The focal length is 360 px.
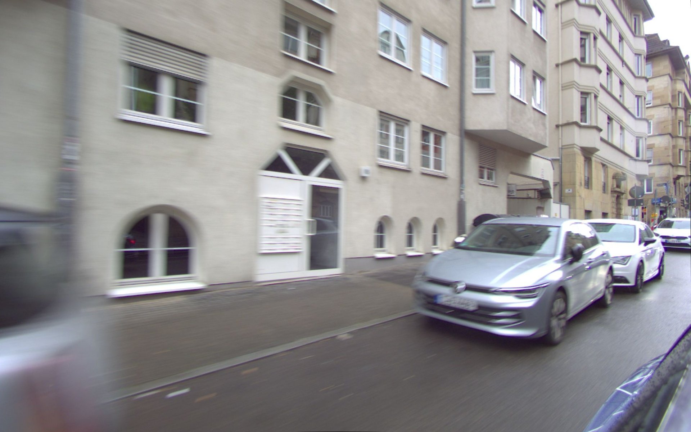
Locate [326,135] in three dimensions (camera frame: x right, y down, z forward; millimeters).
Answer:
(-315, -1606, 7807)

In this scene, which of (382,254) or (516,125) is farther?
(516,125)

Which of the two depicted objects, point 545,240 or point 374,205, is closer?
point 545,240

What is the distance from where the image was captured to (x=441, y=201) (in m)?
10.6

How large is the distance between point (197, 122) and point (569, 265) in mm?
5974

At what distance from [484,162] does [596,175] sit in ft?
40.5

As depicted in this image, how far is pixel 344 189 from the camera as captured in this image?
822 centimetres

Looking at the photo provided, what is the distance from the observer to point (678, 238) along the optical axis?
615 inches

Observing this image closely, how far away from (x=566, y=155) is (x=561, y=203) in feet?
9.89

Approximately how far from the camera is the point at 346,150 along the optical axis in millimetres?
8210

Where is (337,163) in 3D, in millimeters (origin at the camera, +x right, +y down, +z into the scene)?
(-86, -1042, 8050)

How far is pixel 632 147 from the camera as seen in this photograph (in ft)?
87.4

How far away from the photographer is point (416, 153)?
388 inches

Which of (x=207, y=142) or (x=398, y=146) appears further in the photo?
(x=398, y=146)

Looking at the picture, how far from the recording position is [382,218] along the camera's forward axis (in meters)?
9.28

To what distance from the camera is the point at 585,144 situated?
62.5 feet

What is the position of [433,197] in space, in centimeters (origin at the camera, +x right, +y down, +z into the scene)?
(270, -39, 1036)

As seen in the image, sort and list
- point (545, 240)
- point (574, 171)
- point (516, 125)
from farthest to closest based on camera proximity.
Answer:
1. point (574, 171)
2. point (516, 125)
3. point (545, 240)

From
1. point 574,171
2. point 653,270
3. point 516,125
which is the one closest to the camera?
point 653,270

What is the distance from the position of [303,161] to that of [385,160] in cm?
238

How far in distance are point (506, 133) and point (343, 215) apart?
724 centimetres

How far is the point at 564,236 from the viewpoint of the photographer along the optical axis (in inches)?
192

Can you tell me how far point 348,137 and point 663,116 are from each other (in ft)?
160
